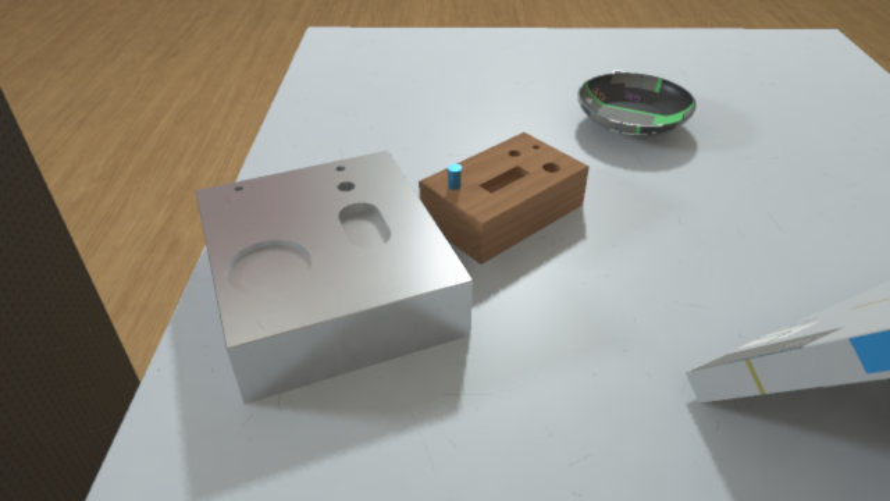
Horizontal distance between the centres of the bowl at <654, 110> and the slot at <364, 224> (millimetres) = 246
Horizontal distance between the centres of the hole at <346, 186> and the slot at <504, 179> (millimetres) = 90
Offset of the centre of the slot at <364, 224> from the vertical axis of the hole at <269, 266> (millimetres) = 52
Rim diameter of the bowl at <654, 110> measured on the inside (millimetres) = 81
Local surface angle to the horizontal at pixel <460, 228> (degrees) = 90
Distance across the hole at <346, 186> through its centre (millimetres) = 10
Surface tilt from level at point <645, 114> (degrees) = 0
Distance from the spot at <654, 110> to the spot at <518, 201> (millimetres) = 190
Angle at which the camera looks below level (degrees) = 40
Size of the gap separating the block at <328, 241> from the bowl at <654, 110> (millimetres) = 155
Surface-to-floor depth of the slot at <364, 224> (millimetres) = 6
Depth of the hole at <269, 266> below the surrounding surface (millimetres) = 3
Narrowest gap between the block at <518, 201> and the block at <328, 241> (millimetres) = 9
